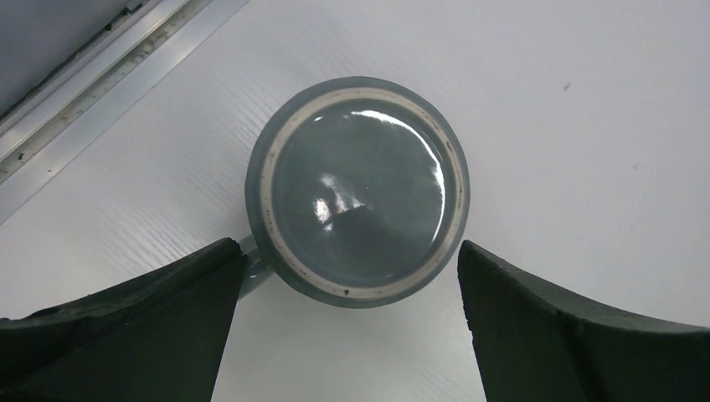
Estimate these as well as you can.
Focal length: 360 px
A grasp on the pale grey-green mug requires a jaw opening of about 99 mm.
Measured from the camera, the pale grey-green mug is 157 mm away.
